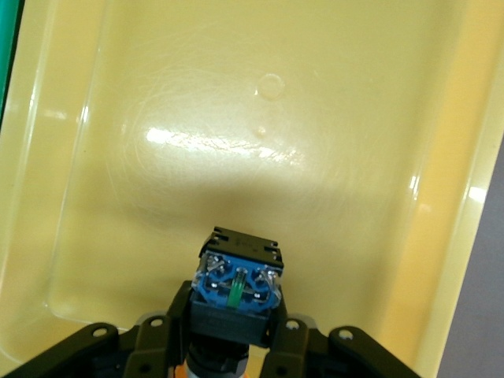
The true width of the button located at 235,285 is 3.6 cm.
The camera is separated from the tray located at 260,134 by 19.1 cm.
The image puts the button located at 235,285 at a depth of 13.1 cm.
